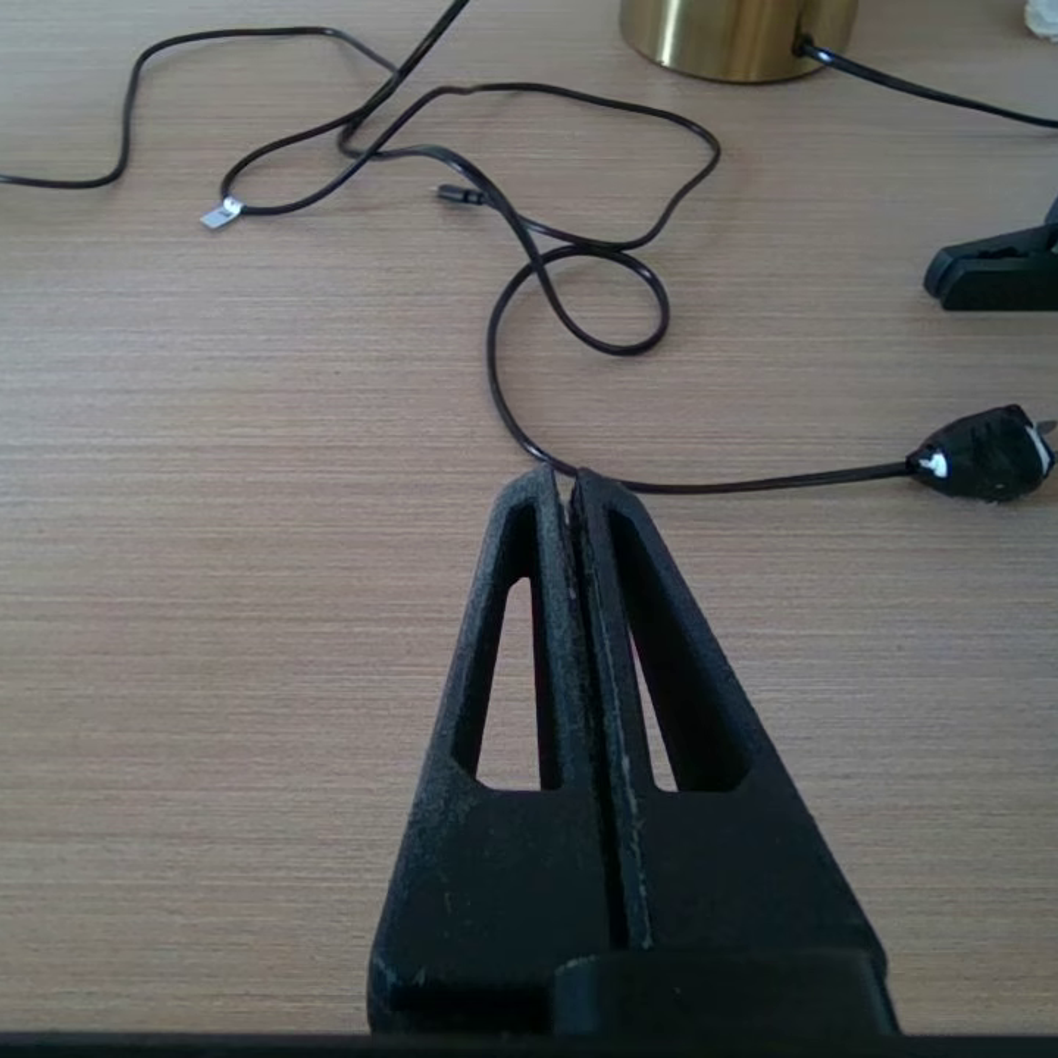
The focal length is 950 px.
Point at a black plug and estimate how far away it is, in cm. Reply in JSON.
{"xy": [982, 460], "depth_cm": 33.3}
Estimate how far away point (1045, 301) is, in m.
0.393
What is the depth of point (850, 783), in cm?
28.5
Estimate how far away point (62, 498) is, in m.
0.338
